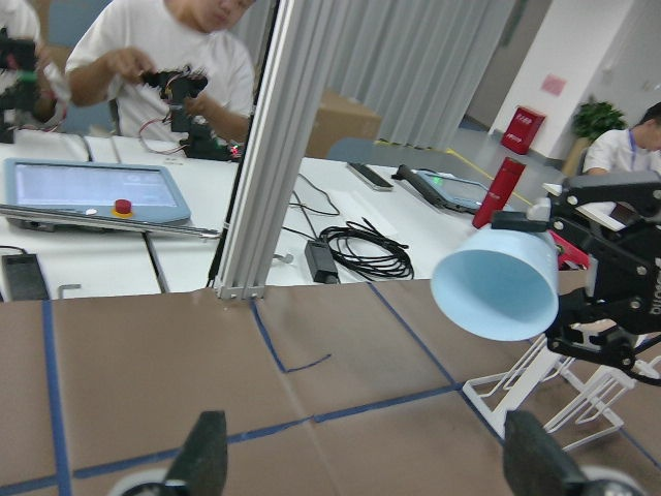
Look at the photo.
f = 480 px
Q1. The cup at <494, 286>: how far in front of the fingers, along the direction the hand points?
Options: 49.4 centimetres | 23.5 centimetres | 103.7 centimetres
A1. 23.5 centimetres

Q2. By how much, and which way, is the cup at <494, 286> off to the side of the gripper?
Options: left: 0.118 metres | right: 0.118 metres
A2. right: 0.118 metres

